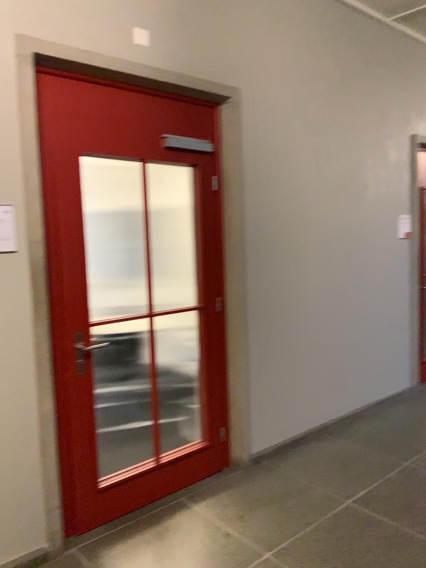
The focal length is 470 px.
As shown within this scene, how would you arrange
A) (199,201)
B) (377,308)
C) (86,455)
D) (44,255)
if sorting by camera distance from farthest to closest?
(377,308) > (199,201) > (86,455) > (44,255)

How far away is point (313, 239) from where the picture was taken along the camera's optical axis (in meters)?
3.60

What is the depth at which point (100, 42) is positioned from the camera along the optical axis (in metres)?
2.37

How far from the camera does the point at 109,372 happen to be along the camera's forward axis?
3949 mm

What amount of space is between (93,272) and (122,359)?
1.69m

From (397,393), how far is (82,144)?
3710 mm

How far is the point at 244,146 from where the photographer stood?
10.1 ft

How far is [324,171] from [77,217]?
2.07 m

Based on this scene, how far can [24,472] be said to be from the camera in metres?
2.21

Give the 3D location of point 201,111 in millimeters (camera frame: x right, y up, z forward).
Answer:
(-64, 1044, 2951)

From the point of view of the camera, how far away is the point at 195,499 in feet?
9.06

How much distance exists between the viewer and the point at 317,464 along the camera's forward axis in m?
3.17

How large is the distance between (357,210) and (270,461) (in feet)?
7.04

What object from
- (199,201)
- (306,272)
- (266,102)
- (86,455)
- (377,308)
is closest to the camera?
(86,455)

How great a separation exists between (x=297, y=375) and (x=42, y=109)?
247 centimetres

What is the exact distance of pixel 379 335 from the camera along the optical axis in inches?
170

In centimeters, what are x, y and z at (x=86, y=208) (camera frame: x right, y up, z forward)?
(-64, 35, 241)

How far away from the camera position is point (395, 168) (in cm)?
441

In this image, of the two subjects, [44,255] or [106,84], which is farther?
[106,84]

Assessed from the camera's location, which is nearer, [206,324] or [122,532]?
[122,532]

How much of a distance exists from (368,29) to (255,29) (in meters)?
1.44

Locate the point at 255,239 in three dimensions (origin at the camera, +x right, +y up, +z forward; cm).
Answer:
(29, 26, 317)
